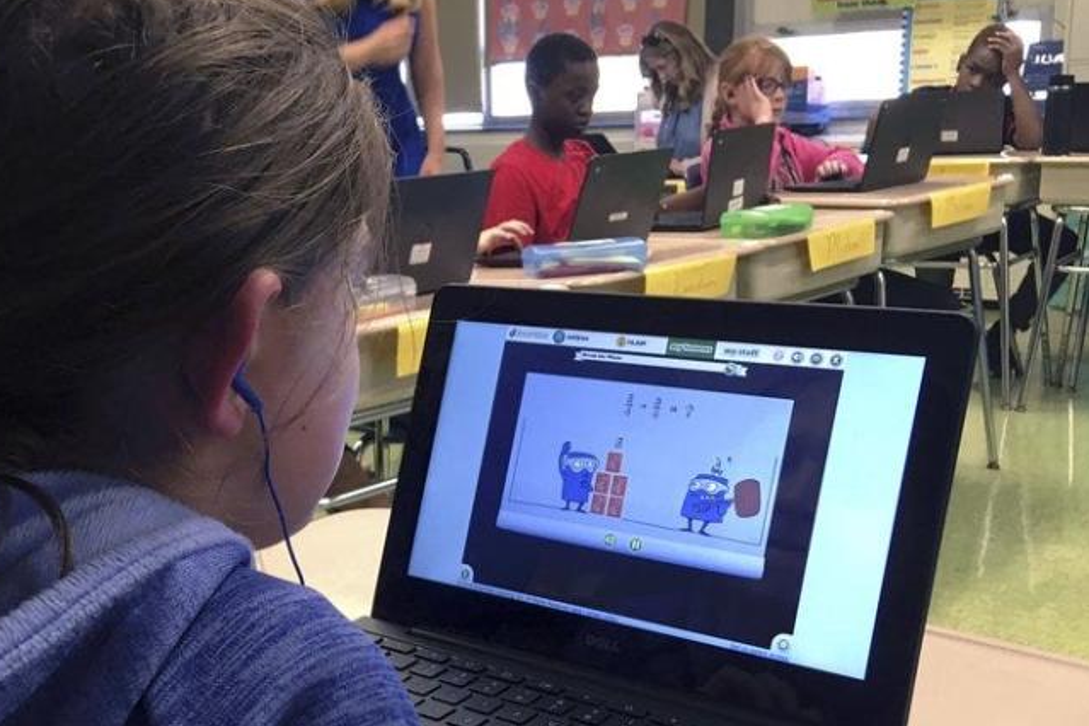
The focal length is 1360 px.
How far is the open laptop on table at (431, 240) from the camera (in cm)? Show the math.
Opposite edges: (433, 175), (433, 293)
Real span: about 17.3 cm
Apparent span = 293 - 175 = 118 px
Distance = focal length * real span / apparent span = 1360 * 17.3 / 118 = 199.4 cm
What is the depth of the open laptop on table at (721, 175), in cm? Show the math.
Opposite edges: (655, 228), (773, 126)
Real span: about 31.5 cm
Apparent span = sqrt((773 - 655)^2 + (228 - 126)^2) = 156 px
Distance = focal length * real span / apparent span = 1360 * 31.5 / 156 = 274.6 cm
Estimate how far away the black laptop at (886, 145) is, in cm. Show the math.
Opposite edges: (797, 142), (944, 116)
Real span: about 36.2 cm
Apparent span = sqrt((944 - 797)^2 + (142 - 116)^2) = 149 px
Distance = focal length * real span / apparent span = 1360 * 36.2 / 149 = 330.4 cm
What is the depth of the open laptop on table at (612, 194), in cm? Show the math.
Opposite edges: (579, 193), (666, 193)
Real span: about 14.9 cm
Apparent span = 666 - 579 = 87 px
Distance = focal length * real span / apparent span = 1360 * 14.9 / 87 = 232.9 cm
